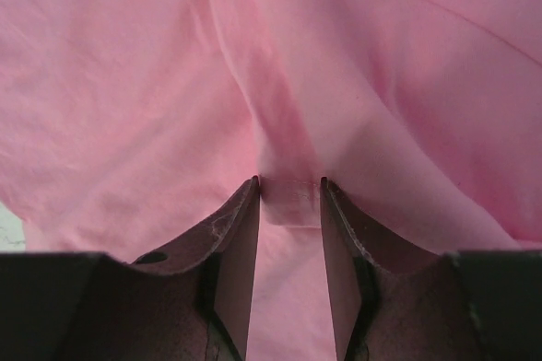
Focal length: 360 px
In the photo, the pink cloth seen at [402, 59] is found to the right of the gripper.
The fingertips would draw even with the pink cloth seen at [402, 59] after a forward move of 0.03 meters.
